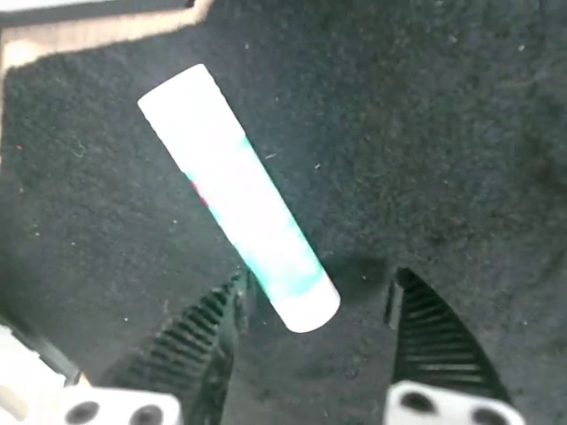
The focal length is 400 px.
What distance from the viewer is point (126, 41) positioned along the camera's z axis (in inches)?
4.28

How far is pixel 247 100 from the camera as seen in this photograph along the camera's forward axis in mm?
113

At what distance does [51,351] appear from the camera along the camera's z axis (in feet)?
0.59

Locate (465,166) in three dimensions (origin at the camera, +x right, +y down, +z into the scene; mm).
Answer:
(54, -12, 116)

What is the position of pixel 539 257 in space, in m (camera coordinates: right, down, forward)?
(0.083, 0.016, 0.129)

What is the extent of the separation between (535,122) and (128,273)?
14.1 centimetres

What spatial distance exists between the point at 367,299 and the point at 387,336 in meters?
0.02

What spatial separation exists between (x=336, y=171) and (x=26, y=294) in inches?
5.34

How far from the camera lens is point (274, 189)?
12.5cm

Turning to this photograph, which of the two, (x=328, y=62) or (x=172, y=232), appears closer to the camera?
(x=328, y=62)

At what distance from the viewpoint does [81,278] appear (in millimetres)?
156

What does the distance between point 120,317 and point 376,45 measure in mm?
139

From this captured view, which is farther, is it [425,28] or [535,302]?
[535,302]

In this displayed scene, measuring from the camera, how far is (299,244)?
13.1cm

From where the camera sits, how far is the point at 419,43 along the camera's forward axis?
0.332ft

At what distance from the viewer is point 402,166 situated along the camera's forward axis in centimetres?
11.8

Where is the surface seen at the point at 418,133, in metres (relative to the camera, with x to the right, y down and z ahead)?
(0.039, -0.021, 0.113)

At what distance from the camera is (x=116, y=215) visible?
13.9 cm

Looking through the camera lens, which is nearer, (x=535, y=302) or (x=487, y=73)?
(x=487, y=73)

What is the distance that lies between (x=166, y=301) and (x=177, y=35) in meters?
0.10
